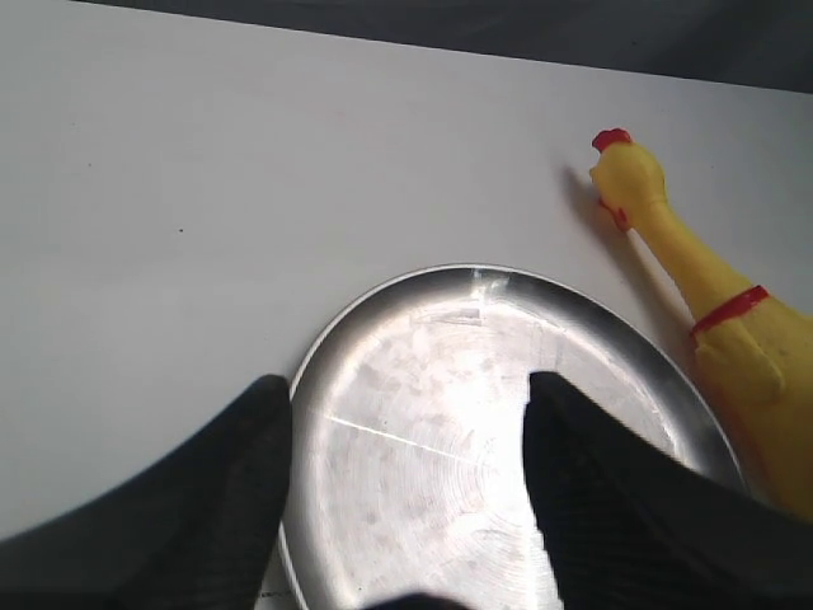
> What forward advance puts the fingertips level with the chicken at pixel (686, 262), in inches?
About 11.1 inches
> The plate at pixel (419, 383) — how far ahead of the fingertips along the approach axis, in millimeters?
About 208 millimeters
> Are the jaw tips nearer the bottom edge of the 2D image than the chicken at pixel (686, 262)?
Yes
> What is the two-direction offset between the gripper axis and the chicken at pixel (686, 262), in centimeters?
Right by 18.0 centimeters, then down by 6.2 centimeters
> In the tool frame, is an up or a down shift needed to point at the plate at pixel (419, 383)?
Down
